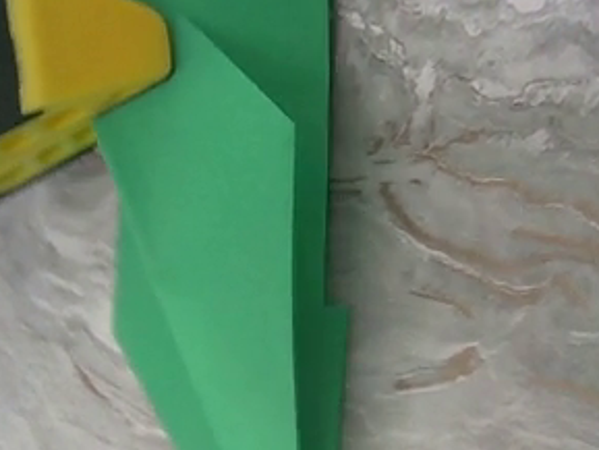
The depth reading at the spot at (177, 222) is 203 mm.
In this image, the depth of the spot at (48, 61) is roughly 184 mm.
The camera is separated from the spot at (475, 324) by 180 mm.
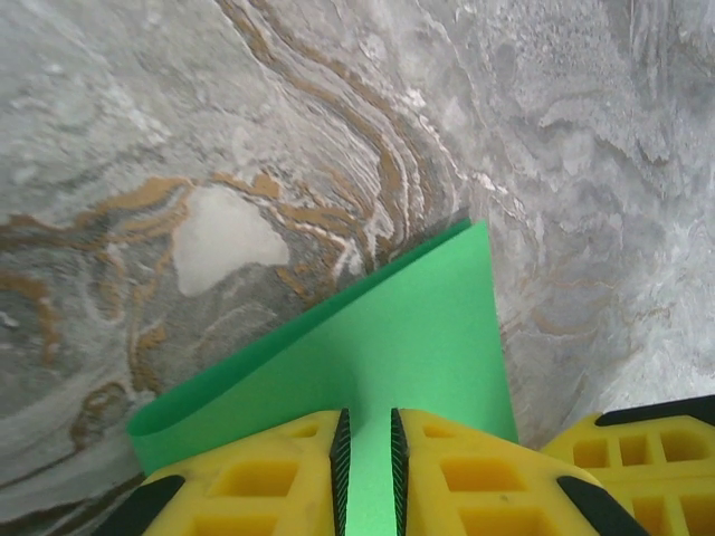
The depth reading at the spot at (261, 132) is 81 mm.
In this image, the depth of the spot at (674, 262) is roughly 231 mm.
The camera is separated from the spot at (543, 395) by 153 mm.
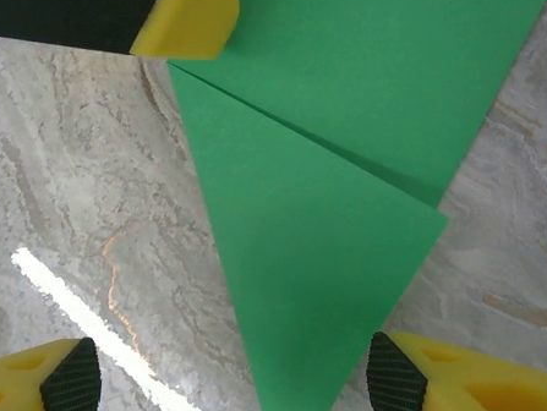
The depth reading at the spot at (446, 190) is 151 mm.
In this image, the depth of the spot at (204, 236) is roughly 157 mm.
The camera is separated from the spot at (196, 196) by 158 mm.
